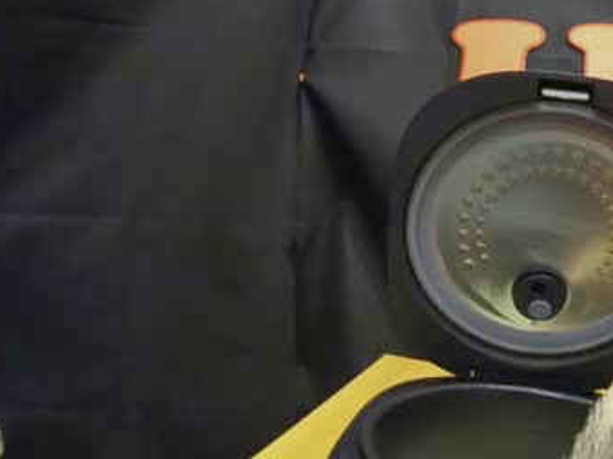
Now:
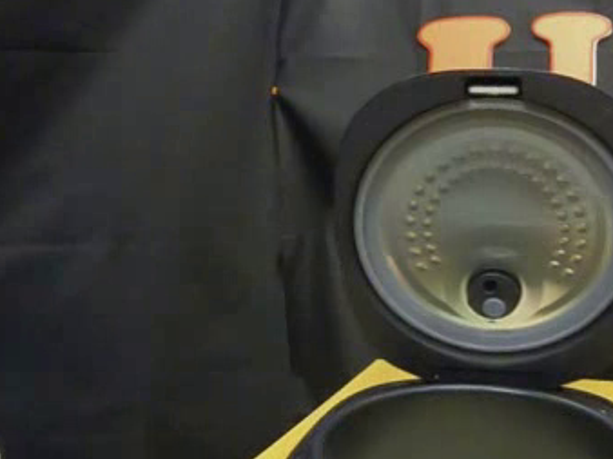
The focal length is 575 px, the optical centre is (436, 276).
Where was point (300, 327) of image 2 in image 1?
[308, 317]
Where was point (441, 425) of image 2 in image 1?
[478, 424]
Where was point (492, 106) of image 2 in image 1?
[561, 110]
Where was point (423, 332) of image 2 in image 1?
[465, 330]
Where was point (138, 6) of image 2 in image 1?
out of view
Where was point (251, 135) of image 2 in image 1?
[275, 121]
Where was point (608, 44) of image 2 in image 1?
out of view
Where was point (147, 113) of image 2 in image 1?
[174, 91]
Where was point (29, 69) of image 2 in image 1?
[59, 38]
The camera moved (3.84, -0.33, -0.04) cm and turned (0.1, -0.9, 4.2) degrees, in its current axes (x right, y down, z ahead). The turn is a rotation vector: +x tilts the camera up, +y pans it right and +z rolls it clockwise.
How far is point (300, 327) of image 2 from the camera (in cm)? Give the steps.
Match in image 1: (308, 317)
Lens distortion: too large to triangulate
Depth by eye ≈ 100.4 cm
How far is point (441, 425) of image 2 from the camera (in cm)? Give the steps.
Match in image 1: (478, 424)
Lens distortion: too large to triangulate
Depth by eye ≈ 38.2 cm
